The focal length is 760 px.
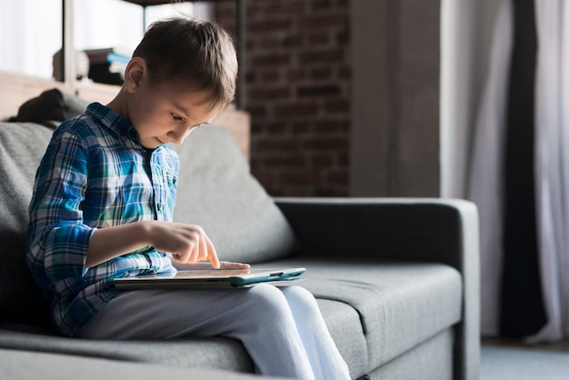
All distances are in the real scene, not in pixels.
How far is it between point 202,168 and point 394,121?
136 centimetres

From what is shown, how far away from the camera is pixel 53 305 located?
129 cm

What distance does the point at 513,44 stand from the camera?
10.5 ft

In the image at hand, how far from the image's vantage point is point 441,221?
2.28 m

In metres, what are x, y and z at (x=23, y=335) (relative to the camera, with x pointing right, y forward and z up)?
(-0.42, 1.21, -0.23)

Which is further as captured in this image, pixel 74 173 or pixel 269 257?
pixel 269 257

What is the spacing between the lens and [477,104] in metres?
3.31

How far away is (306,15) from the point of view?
142 inches

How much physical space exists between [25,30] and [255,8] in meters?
1.75

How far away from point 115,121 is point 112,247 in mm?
266

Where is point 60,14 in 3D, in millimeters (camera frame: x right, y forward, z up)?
(-653, 2213, 512)

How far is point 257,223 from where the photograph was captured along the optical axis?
223 cm

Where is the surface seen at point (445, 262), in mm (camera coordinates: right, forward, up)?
(485, 2281, -217)

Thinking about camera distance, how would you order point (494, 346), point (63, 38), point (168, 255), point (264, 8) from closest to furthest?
point (168, 255) < point (63, 38) < point (494, 346) < point (264, 8)

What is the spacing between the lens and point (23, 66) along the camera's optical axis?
216 centimetres

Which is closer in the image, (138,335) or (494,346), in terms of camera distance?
(138,335)

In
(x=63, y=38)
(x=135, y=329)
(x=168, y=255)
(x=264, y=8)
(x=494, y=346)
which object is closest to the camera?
(x=135, y=329)

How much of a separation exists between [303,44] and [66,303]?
258 cm

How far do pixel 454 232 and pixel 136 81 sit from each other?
1.24m

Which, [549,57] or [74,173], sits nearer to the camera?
[74,173]

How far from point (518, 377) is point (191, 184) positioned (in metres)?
1.26

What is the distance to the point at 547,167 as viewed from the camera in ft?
10.1

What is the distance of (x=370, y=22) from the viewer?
339cm
